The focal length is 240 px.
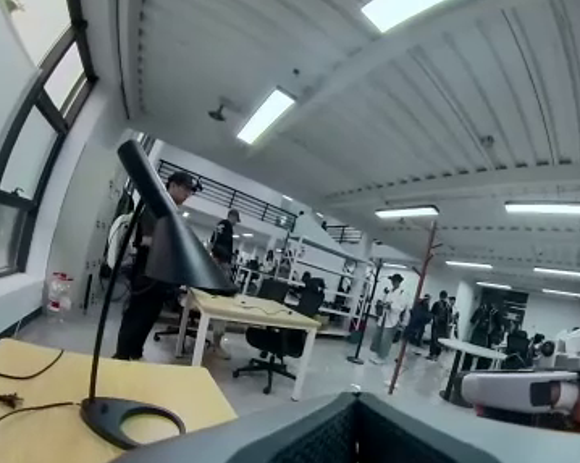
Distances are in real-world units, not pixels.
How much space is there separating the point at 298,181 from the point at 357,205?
1245 millimetres

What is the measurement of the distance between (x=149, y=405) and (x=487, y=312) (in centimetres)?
511.7

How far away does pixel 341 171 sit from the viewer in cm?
382.5

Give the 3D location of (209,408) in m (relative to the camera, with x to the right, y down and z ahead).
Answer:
(-0.220, 0.419, 0.508)

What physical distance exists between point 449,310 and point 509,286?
182.8 cm

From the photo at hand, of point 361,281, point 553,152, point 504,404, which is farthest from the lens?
point 361,281

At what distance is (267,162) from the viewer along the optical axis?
436.8 centimetres

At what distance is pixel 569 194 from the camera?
1736 mm

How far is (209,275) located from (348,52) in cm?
213.3

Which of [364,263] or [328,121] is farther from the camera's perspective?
[364,263]

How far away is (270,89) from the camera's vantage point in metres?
2.550

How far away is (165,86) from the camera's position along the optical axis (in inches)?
115.57

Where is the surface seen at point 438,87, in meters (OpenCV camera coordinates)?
(1.155, -1.268, 1.692)

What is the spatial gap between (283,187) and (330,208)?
100.0 centimetres

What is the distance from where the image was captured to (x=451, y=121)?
1955mm

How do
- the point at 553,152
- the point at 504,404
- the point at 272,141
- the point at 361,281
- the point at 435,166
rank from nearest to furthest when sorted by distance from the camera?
1. the point at 504,404
2. the point at 553,152
3. the point at 435,166
4. the point at 272,141
5. the point at 361,281

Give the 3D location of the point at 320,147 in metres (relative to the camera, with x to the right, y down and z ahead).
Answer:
(0.393, -1.171, 3.357)

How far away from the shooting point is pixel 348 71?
177.9cm

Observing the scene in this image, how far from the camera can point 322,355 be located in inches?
132.57

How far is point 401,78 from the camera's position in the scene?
1793mm

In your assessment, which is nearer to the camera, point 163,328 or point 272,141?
point 163,328

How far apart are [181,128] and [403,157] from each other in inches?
135.68

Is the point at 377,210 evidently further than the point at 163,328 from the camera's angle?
Yes
